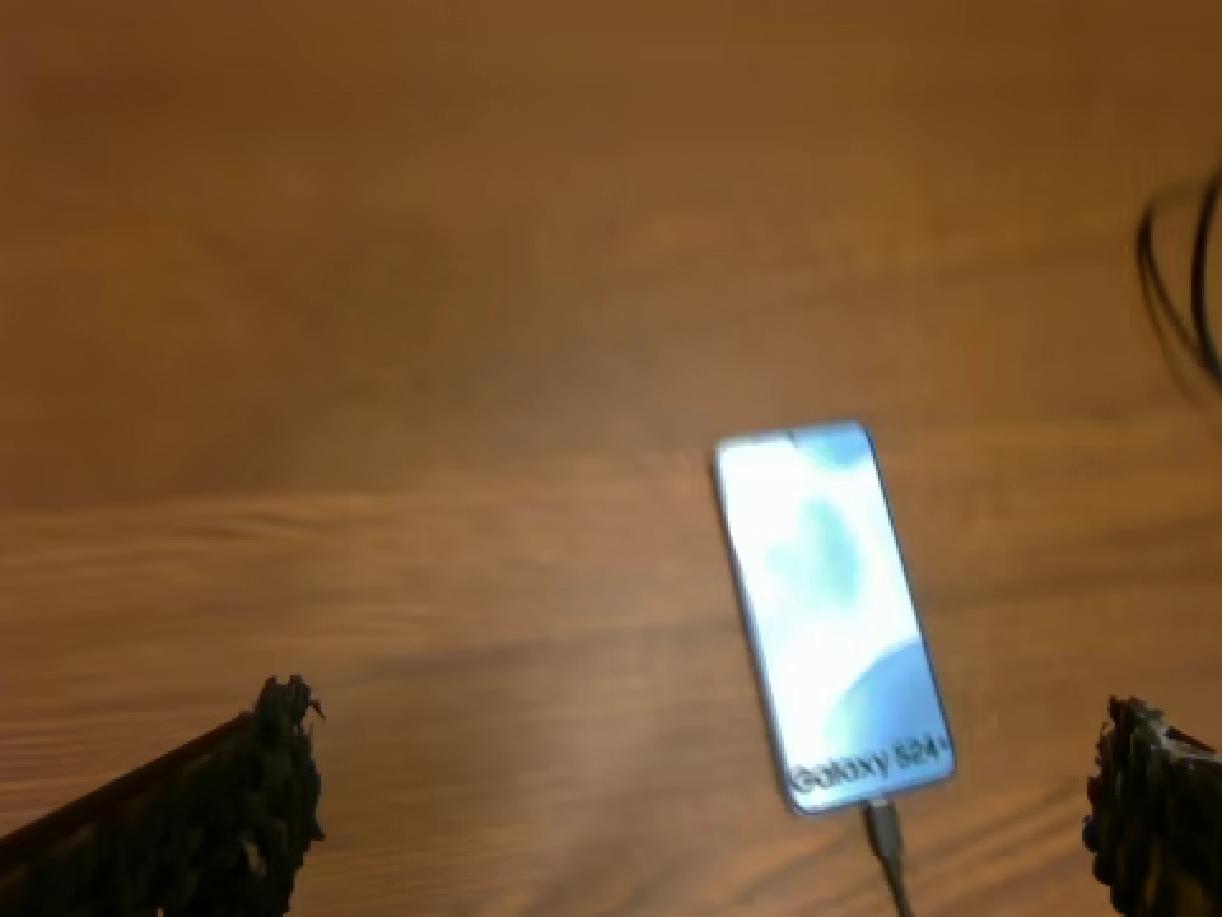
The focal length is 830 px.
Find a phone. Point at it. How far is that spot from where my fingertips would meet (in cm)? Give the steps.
Where the fingertips would meet: pixel (706, 753), depth ≈ 9.5 cm
Phone: pixel (833, 627), depth ≈ 35.2 cm
Ahead = object depth - fingertip depth = 35.2 - 9.5 = 25.7 cm
Right of the fingertips ≈ 5.1 cm
Down from the fingertips ≈ 3.8 cm
Distance = √(ahead² + right² + down²) = √(25.7² + 5.1² + 3.8²) = 26.5 cm
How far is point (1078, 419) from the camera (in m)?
0.418
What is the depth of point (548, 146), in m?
0.403
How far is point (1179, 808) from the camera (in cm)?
8.1
